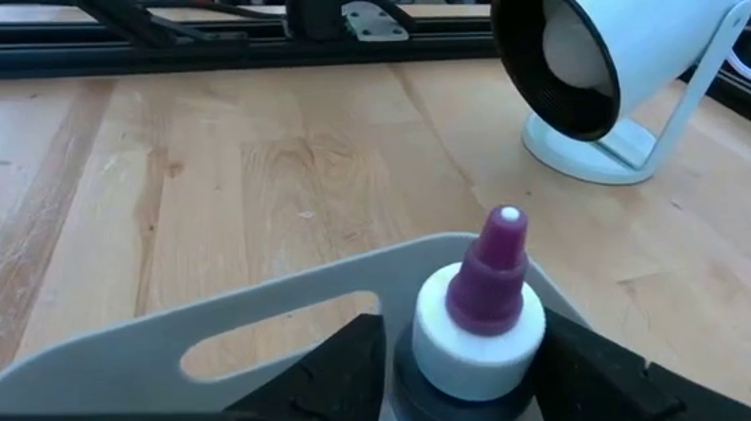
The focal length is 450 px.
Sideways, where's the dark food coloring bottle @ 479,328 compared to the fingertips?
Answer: right 2 mm
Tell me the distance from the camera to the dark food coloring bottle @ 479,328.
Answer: approximately 83 mm
